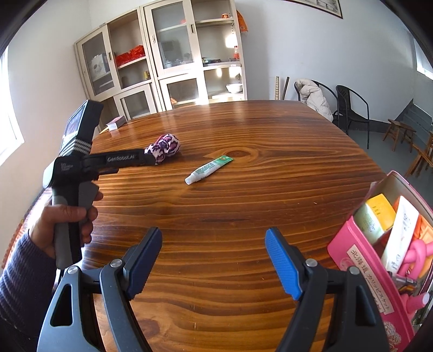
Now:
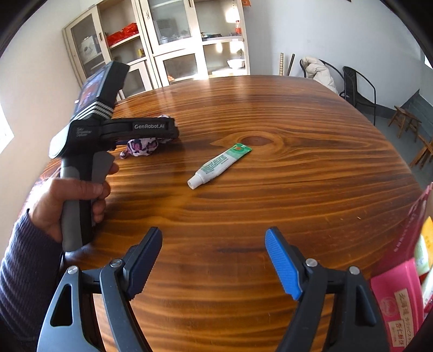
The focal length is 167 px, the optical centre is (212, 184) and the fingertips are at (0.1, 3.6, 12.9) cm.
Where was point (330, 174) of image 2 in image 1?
[293, 174]
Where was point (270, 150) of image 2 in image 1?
[247, 160]
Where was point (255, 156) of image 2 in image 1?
[235, 164]
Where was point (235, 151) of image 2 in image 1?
[220, 160]
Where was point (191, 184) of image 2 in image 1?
[187, 181]
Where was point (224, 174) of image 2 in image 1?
[211, 175]
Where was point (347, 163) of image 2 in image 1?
[312, 166]
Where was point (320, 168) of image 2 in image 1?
[285, 170]
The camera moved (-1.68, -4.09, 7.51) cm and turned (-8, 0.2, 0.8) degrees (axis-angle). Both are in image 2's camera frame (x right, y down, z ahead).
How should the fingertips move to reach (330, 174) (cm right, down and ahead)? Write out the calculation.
In image 1: (293, 174)
Lens distortion: too large to triangulate
Depth by eye ~ 17.4 cm
Right of the camera ~ 15.0 cm
Down from the camera ~ -1.3 cm
Offset = (right, down, depth) - fingertips = (15.0, -1.3, 17.4) - (0.1, 3.6, 12.9) = (14.9, -4.9, 4.5) cm
Between the fingers? no
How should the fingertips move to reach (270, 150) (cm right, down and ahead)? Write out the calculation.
In image 1: (247, 160)
Lens distortion: too large to triangulate
Depth by eye ~ 21.6 cm
Right of the camera ~ 8.0 cm
Down from the camera ~ -4.7 cm
Offset = (right, down, depth) - fingertips = (8.0, -4.7, 21.6) - (0.1, 3.6, 12.9) = (7.9, -8.3, 8.7) cm
Between the fingers? no
